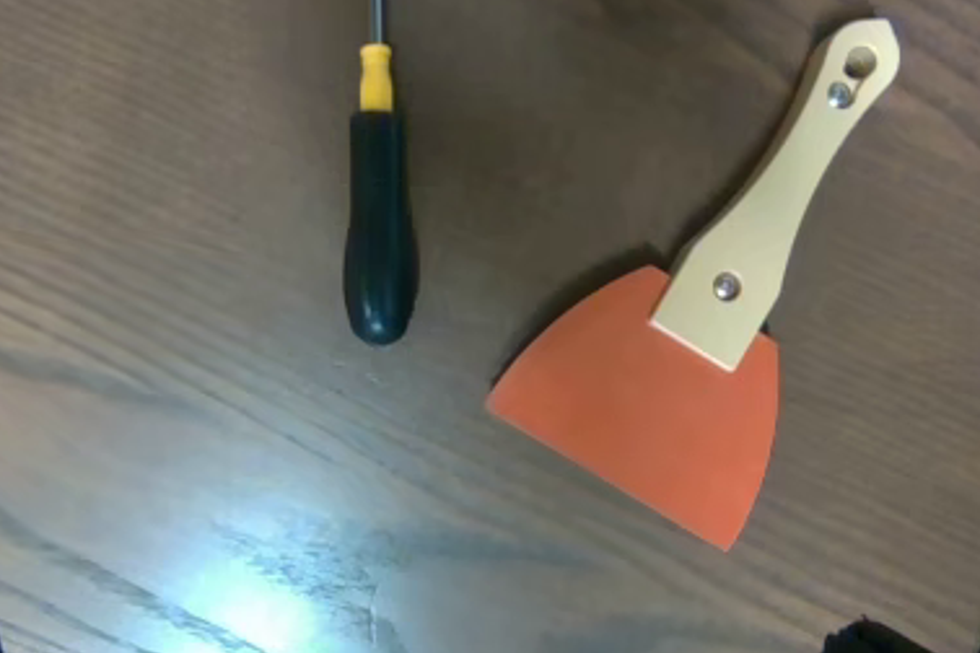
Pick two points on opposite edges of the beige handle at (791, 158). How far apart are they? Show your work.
Real size ≈ 12.3 cm
Edges: (692, 348), (863, 22)
Apparent size = sqrt((863 - 692)^2 + (348 - 22)^2) = 368 px
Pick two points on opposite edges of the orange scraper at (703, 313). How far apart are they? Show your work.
Real size ≈ 17.9 cm
Edges: (604, 480), (879, 19)
Apparent size = sqrt((879 - 604)^2 + (480 - 19)^2) = 537 px
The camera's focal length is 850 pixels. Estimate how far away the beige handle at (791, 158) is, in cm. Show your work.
Distance from the camera = focal length * real size / apparent size = 850 * 12.3 / 368 = 28.4 cm
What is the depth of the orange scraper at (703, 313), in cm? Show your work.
Distance from the camera = focal length * real size / apparent size = 850 * 17.9 / 537 = 28.3 cm
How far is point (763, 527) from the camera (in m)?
0.300
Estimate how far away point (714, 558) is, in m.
0.299
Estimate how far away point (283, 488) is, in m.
0.295
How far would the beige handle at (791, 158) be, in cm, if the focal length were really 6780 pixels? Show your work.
Distance from the camera = focal length * real size / apparent size = 6780 * 12.3 / 368 = 226.6 cm
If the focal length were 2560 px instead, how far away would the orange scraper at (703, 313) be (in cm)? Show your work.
Distance from the camera = focal length * real size / apparent size = 2560 * 17.9 / 537 = 85.3 cm
